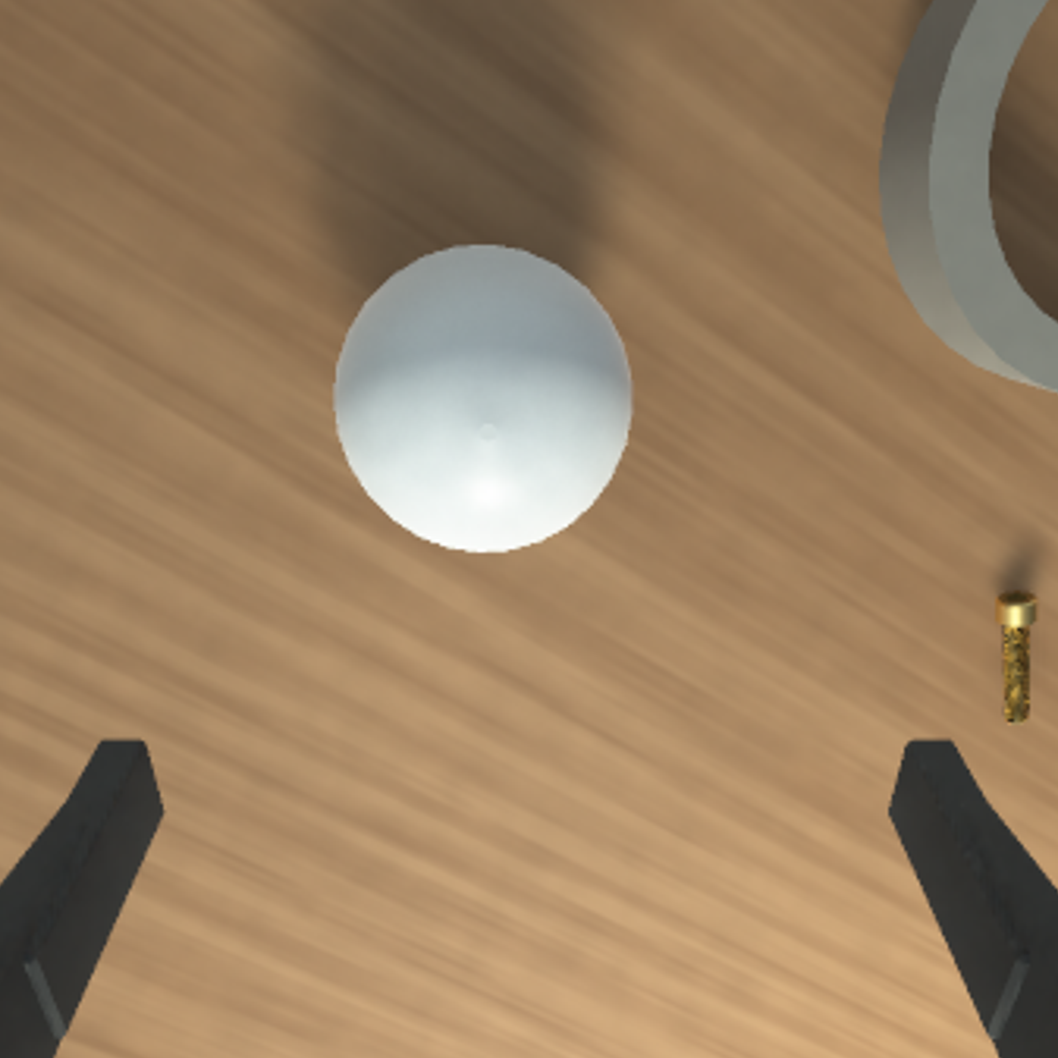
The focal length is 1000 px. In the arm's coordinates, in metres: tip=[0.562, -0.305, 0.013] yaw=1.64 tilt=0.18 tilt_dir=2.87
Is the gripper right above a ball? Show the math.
Ball: pixel (481, 397)
Where the gripper would land: (497, 547)
Offset right in the picture ≈ -0.003 m
Offset up in the picture ≈ 0.030 m
Picture right, in the arm's axes = (cos(yaw), sin(yaw)) = (cos(1.64), sin(1.64)) = (-0.069, 0.998)
Picture up, in the arm's axes = (-sin(yaw), cos(yaw)) = (-0.998, -0.069)
Move = offset right · picture right + offset up · picture up = -0.003 · (-0.069, 0.998) + 0.030 · (-0.998, -0.069) = (-0.030, -0.005) m
New position = tip + move = (0.562, -0.305) + (-0.030, -0.005) = (0.532, -0.310) m
Distance to move = √((-0.030)² + (-0.005)²) = 0.030 m
Lined up (within 0.02 m)? 0.030 ≥ 0.02, so no
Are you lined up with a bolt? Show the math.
Bolt: pixel (1015, 623)
Where the gripper would land: (497, 547)
Offset right in the picture ≈ 0.125 m
Offset up in the picture ≈ -0.032 m
Picture right, in the arm's axes = (cos(yaw), sin(yaw)) = (cos(1.64), sin(1.64)) = (-0.069, 0.998)
Picture up, in the arm's axes = (-sin(yaw), cos(yaw)) = (-0.998, -0.069)
Move = offset right · picture right + offset up · picture up = 0.125 · (-0.069, 0.998) + (-0.032) · (-0.998, -0.069) = (0.023, 0.127) m
New position = tip + move = (0.562, -0.305) + (0.023, 0.127) = (0.585, -0.178) m
Distance to move = √(0.023² + 0.127²) = 0.129 m
Lined up (within 0.02 m)? 0.129 ≥ 0.02, so no
